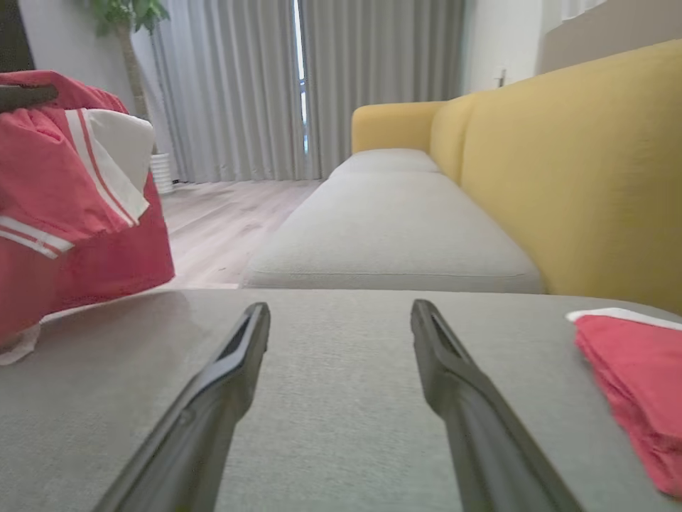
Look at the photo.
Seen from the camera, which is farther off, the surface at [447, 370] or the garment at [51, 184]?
The garment at [51, 184].
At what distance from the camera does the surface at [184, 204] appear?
Around 2.87 m.
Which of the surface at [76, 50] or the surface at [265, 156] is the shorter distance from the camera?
The surface at [76, 50].
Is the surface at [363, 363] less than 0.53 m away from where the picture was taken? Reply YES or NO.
YES.
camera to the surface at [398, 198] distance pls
Around 1.02 m.
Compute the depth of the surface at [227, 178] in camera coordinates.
Around 3.91 m.
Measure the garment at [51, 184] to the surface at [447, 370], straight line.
Around 0.30 m.
